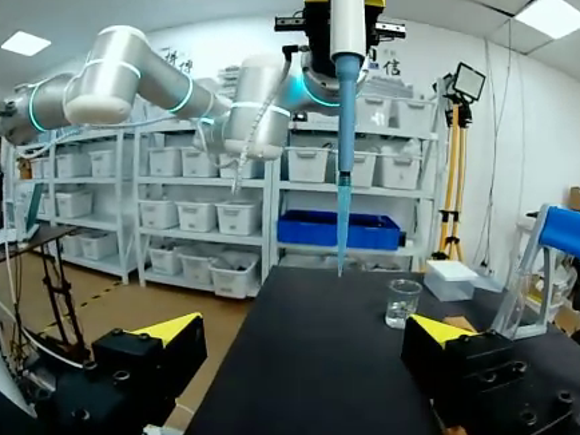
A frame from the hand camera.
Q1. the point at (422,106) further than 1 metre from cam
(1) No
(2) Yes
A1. 2

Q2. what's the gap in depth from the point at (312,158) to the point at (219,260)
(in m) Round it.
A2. 0.3 metres

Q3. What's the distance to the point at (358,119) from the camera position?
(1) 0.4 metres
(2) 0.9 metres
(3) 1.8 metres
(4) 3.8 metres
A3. 3

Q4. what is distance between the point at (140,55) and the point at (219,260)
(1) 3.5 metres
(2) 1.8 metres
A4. 2

